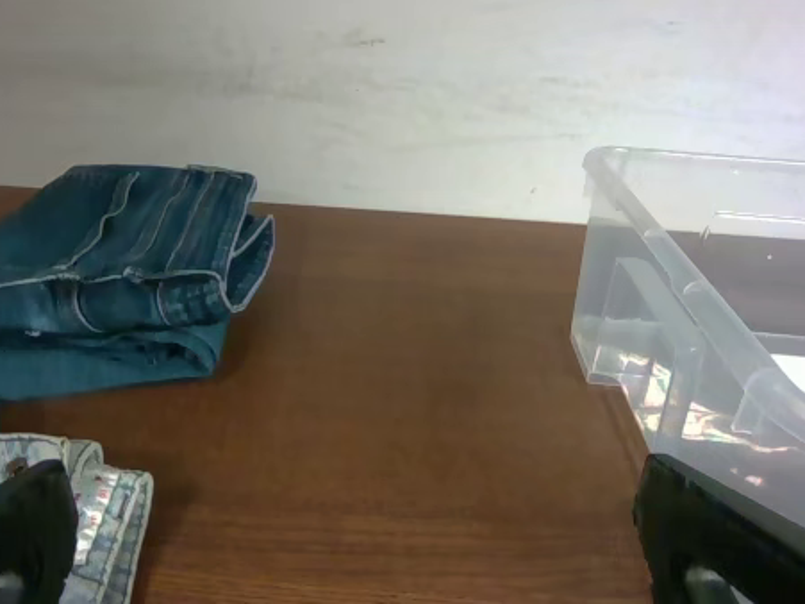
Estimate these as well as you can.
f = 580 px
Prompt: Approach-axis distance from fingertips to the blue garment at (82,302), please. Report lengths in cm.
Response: 23.5 centimeters

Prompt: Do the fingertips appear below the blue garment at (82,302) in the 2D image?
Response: yes

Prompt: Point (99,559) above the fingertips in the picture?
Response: no

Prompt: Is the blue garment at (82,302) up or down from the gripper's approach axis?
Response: down

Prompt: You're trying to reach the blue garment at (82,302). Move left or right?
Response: left

